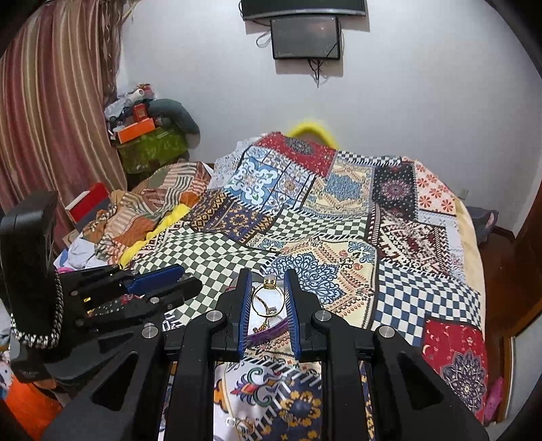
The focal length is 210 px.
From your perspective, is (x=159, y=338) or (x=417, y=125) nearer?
(x=159, y=338)

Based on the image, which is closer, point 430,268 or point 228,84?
point 430,268

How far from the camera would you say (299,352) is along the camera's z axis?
6.5 centimetres

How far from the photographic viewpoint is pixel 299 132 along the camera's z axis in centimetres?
125.3

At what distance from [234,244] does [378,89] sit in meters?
1.197

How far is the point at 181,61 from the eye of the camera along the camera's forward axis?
1.150 meters

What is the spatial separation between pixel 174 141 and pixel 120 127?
1.557 feet

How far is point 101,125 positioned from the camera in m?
1.178

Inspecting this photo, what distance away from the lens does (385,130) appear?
1.031m

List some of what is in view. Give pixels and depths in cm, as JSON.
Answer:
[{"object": "cluttered stand", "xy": [149, 142], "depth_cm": 125.3}, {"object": "pale stone", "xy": [270, 280], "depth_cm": 28.4}, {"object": "box", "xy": [268, 334], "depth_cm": 22.4}]

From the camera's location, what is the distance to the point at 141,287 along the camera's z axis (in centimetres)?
15.1

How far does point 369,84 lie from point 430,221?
0.948 metres

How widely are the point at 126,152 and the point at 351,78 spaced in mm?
1644

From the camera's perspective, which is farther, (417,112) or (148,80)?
(148,80)

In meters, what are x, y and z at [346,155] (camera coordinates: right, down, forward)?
(0.290, -0.243, 0.672)

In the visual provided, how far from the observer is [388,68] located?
77.9 centimetres

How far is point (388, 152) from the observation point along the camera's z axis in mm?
1110

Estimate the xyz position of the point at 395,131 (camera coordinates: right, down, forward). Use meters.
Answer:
(0.805, -0.566, 1.005)
